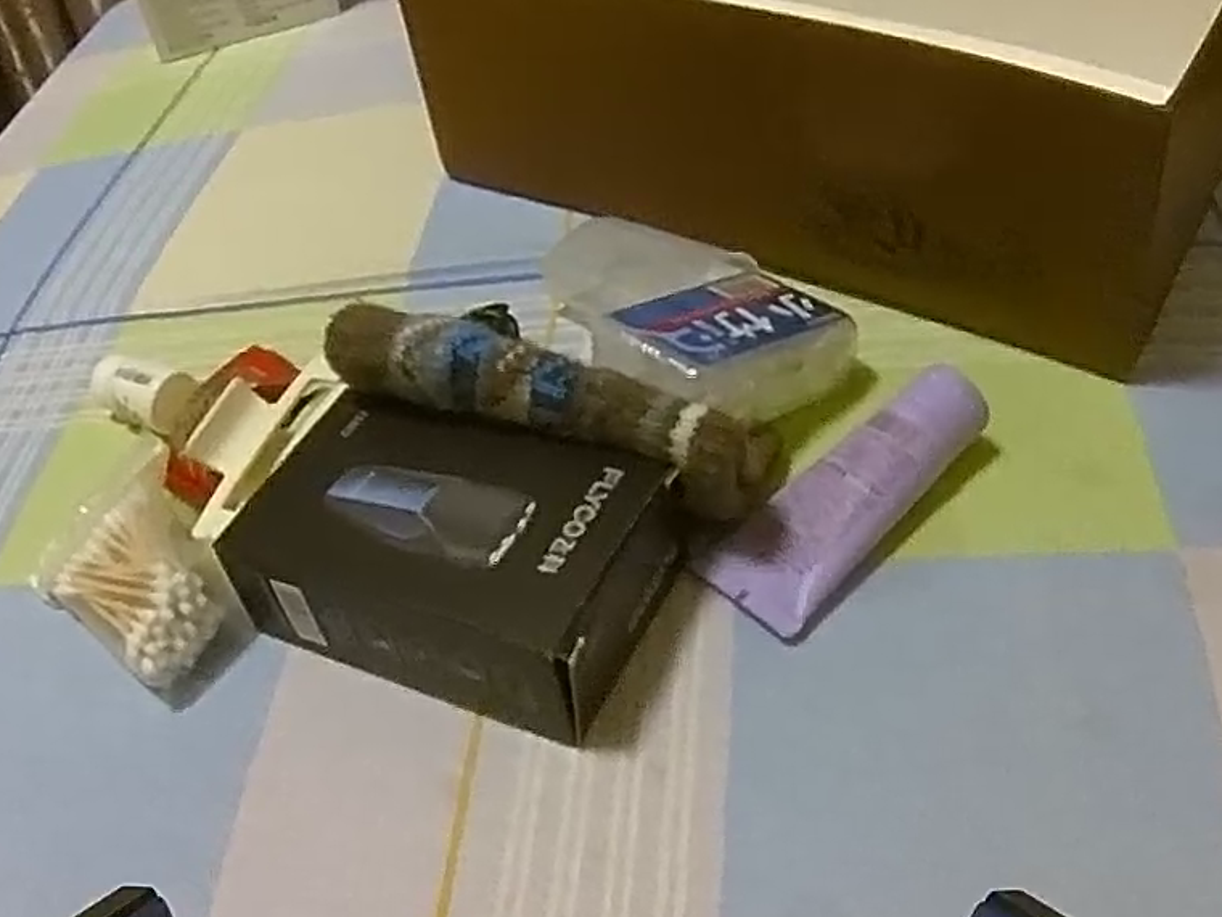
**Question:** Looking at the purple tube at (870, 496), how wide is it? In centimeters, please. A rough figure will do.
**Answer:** 3 centimeters

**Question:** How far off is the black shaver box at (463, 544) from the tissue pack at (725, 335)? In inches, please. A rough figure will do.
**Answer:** 5 inches

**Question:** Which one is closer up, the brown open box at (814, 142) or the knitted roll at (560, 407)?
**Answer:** The knitted roll

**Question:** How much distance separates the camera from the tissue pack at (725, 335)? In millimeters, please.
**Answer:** 392 millimeters

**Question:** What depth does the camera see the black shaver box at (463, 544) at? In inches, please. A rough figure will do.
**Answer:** 14 inches

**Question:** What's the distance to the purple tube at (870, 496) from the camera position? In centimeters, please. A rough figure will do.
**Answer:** 37 centimeters

